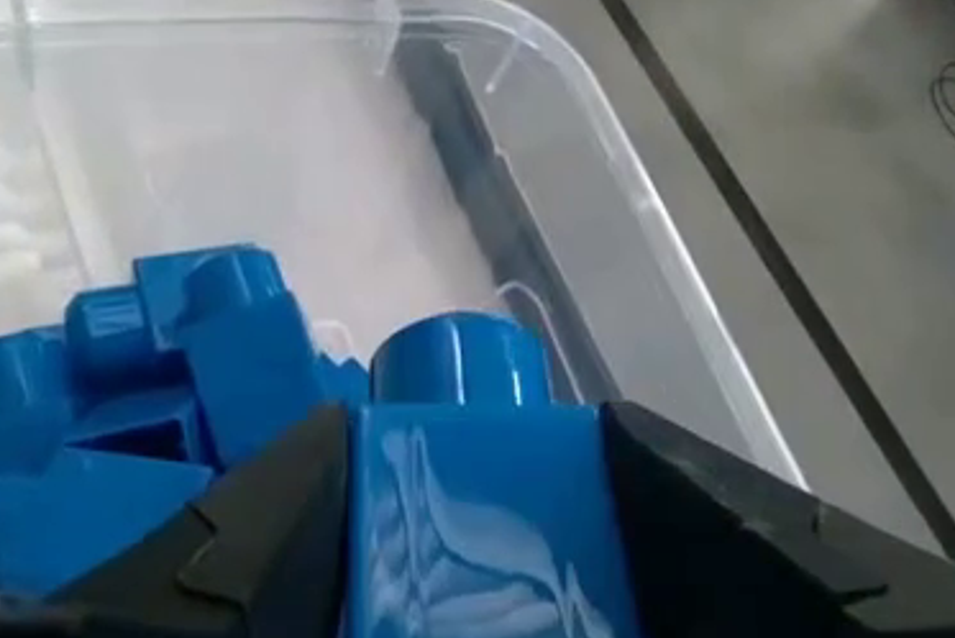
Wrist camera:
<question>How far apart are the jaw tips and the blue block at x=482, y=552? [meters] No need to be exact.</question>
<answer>From the end effector fingertips to the blue block at x=482, y=552 it is 0.02 meters.</answer>
